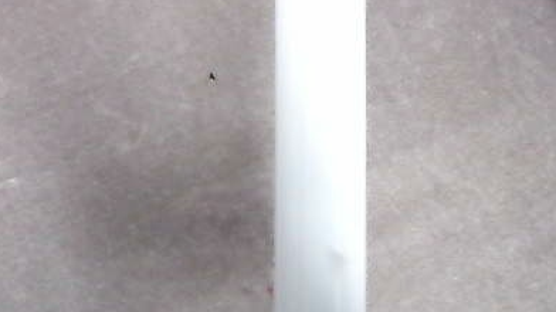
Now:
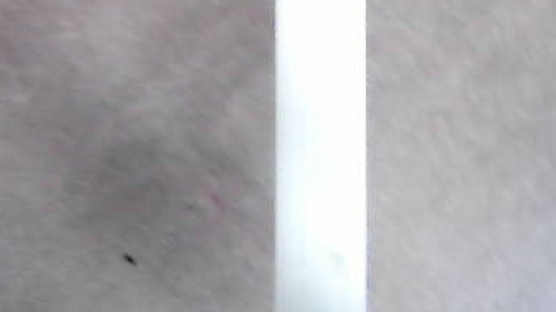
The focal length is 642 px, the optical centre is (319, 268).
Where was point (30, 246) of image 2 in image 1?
[90, 283]
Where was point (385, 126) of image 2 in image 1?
[439, 269]
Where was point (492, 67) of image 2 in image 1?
[546, 245]
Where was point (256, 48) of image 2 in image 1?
hidden
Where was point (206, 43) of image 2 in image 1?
hidden
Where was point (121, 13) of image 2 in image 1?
[235, 103]
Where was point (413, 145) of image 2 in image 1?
[460, 293]
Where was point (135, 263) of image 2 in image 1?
out of view
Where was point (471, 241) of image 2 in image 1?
out of view
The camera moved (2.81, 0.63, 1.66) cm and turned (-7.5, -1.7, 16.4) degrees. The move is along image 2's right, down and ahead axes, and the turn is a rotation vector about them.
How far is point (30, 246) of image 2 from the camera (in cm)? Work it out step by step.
In image 1: (90, 283)
Lens distortion: small
Corrected for the turn = (90, 283) rotated by (7.5, 1.7, -16.4) degrees = (113, 261)
Disparity in x = 113 - 30 = 83 px
Pixels from centre = 113 - 319 = -206 px
Depth = (focal length * move right - pixels from centre * move ahead) / disparity = (642 * 2.81 - (-206) * 1.66) / 83 = (1804.02 - (-341.96)) / 83 = 2145.98 / 83 = 25.9 cm
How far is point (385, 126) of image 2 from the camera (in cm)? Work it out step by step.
In image 1: (439, 269)
Lens distortion: small
Corrected for the turn = (439, 269) rotated by (7.5, 1.7, -16.4) degrees = (443, 148)
Disparity in x = 443 - 385 = 58 px
Pixels from centre = 443 - 319 = 124 px
Depth = (focal length * move right - pixels from centre * move ahead) / disparity = (642 * 2.81 - 124 * 1.66) / 58 = (1804.02 - 205.84) / 58 = 1598.18 / 58 = 27.6 cm
